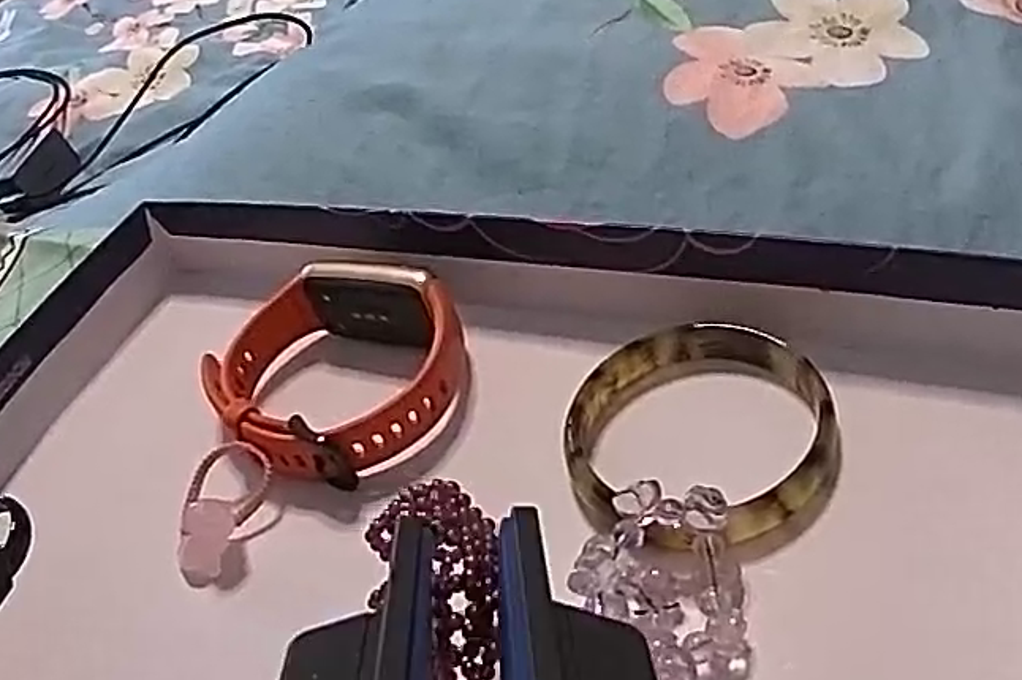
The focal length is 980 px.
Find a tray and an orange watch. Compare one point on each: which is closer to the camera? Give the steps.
Tray: at (956, 615), depth: about 16.5 cm
Orange watch: at (358, 302), depth: about 26.3 cm
Compare the depths: 16.5 < 26.3
Closer to the camera: tray
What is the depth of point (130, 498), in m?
0.255
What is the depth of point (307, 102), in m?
0.532
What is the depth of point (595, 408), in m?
0.226
